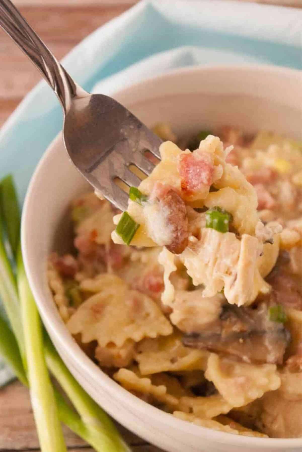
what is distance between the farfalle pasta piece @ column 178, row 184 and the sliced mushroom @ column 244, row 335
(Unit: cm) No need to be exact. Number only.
7
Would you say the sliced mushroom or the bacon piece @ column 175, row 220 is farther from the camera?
sliced mushroom
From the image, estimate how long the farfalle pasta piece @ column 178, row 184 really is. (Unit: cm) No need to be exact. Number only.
5
